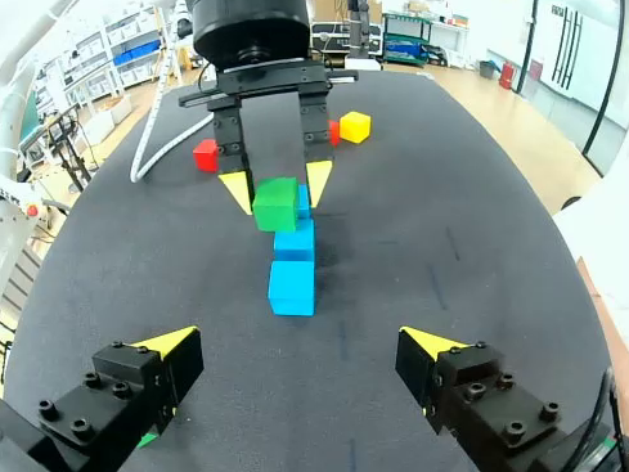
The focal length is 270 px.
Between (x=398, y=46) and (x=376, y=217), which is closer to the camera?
(x=376, y=217)

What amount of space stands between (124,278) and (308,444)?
0.219 metres

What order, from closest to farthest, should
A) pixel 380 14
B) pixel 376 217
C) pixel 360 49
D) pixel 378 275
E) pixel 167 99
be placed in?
pixel 378 275
pixel 376 217
pixel 167 99
pixel 360 49
pixel 380 14

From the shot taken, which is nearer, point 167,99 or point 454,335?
point 454,335

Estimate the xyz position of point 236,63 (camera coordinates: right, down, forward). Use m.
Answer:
(-0.053, -0.119, 0.155)

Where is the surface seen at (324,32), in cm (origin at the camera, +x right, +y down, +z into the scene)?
(14.7, -264.1, 281.2)

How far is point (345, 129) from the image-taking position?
13.43 inches

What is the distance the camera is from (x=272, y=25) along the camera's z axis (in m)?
0.113

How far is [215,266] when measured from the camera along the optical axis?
0.226 meters

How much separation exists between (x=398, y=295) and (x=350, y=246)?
0.061 m

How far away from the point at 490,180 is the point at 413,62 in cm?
390.1

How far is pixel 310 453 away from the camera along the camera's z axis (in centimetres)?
13.2

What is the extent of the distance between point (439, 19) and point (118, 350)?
4707 mm

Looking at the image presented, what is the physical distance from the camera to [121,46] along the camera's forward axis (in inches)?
111.42

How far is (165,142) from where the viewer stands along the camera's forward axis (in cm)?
37.8

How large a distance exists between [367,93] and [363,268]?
1.288 ft

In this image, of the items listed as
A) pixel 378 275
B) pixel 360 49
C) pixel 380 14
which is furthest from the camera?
pixel 380 14

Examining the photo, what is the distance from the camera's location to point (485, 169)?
0.312 m

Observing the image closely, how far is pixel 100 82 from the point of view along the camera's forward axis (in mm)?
3076

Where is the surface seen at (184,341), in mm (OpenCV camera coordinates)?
(-47, 39, 86)

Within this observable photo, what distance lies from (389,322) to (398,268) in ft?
0.164

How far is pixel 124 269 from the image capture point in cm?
22.4

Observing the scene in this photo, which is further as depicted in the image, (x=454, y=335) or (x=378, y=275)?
(x=378, y=275)
